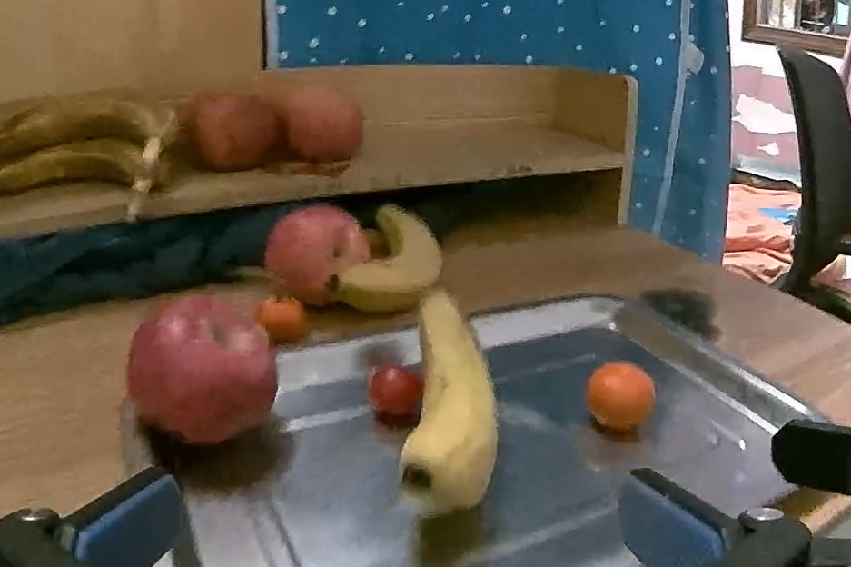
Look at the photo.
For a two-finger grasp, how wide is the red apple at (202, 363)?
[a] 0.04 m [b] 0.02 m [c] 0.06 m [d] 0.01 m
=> [c]
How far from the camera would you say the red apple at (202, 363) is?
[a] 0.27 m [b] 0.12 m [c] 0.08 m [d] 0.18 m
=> [a]
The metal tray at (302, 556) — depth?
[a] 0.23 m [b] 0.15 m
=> [a]
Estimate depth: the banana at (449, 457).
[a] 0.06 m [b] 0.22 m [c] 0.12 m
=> [b]
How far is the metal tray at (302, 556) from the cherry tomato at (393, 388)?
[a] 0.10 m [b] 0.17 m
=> [a]
